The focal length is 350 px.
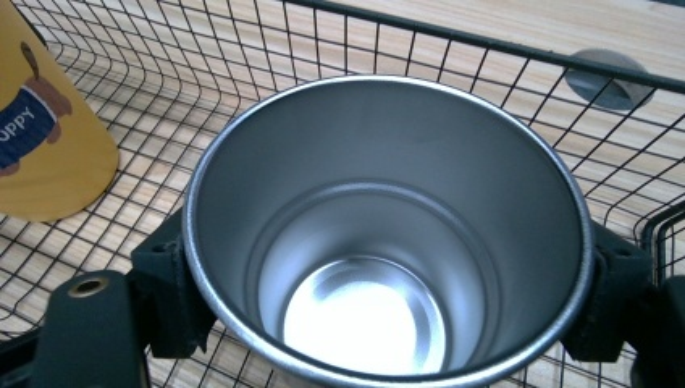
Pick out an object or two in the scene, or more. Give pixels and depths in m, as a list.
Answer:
- steel cup [380, 235]: 0.112 m

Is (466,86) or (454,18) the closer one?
(466,86)

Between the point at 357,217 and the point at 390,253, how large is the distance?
1.8 centimetres

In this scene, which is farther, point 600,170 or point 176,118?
point 176,118

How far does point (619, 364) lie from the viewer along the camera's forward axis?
0.132 metres

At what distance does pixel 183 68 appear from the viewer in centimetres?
21.6

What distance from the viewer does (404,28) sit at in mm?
125

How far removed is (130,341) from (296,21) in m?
0.229

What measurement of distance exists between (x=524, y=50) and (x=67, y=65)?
0.852ft

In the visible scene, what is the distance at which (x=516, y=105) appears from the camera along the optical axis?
198 mm

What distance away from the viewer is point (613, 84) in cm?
20.3

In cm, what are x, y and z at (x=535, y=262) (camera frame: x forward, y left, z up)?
(7.6, -4.2, -1.5)

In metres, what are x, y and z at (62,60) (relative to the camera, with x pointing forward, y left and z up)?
(0.224, 0.180, 0.086)

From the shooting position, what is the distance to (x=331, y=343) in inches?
4.07

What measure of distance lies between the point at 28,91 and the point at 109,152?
53mm

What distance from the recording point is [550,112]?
0.195 meters

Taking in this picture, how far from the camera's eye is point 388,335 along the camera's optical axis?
105 millimetres

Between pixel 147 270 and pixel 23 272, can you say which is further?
pixel 23 272
